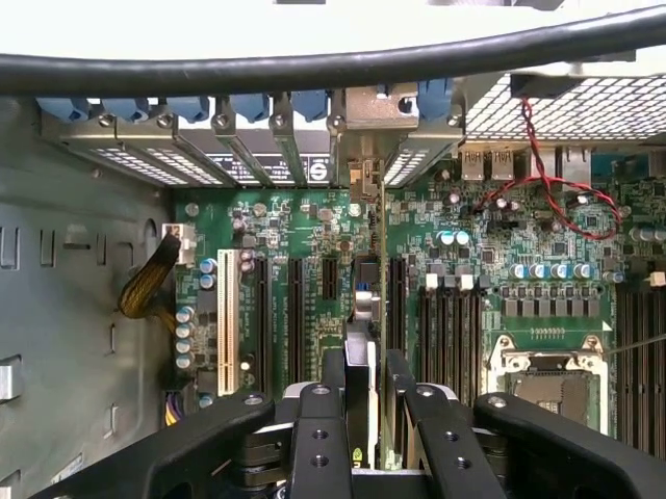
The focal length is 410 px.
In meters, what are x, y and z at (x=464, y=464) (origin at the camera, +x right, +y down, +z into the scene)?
(0.025, 0.040, 0.077)

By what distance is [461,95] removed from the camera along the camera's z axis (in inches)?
5.60

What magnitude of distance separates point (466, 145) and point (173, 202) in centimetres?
17.7

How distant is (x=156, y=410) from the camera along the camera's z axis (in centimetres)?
24.0

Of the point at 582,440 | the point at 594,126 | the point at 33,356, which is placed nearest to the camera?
the point at 582,440

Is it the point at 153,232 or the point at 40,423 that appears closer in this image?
the point at 40,423

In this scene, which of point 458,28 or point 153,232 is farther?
point 153,232

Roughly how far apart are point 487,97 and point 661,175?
0.149 m

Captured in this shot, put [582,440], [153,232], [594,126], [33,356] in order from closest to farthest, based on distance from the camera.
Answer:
[582,440] < [33,356] < [594,126] < [153,232]

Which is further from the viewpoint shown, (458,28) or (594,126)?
(594,126)

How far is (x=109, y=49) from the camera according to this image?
3.87 inches

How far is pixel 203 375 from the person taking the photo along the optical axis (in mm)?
246

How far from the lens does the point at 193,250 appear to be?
24.8 cm

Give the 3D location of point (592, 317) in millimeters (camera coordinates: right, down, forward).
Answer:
(164, 40, 255)

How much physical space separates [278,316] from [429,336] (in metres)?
0.093

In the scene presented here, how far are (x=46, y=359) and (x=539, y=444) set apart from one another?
0.162 m

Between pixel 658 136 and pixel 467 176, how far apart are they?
0.322 ft

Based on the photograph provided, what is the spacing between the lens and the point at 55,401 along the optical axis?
15.4 centimetres

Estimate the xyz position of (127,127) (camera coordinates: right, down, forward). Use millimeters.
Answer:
(-71, -44, 142)

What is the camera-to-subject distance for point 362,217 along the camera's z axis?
25.5 centimetres

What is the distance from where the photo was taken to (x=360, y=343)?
0.144m

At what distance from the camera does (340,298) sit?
0.833 feet

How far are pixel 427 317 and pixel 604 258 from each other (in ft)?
0.391
